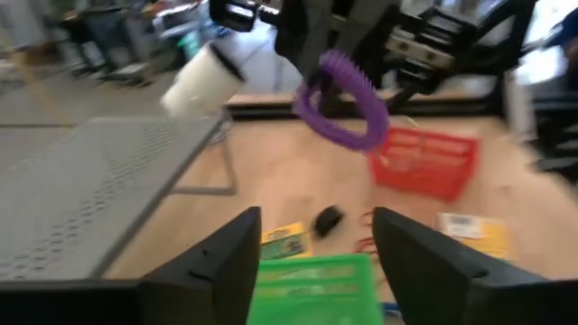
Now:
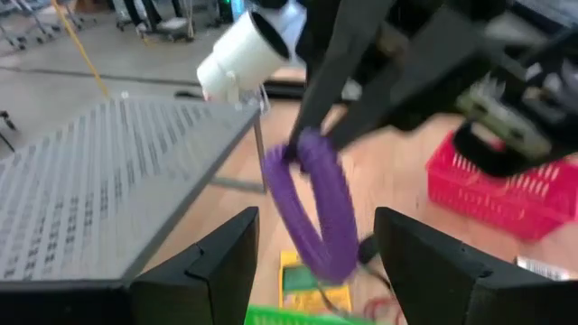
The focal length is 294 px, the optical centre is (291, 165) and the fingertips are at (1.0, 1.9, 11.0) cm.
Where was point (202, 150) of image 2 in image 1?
[172, 157]
